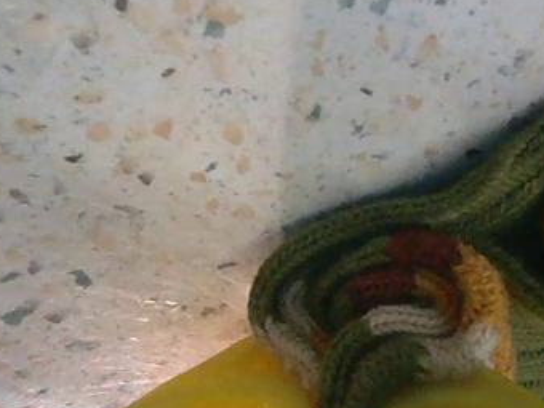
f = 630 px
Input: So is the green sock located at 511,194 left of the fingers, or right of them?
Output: right
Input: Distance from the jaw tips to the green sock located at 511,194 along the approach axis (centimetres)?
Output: 0.5 centimetres
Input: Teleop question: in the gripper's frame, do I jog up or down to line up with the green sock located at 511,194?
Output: up
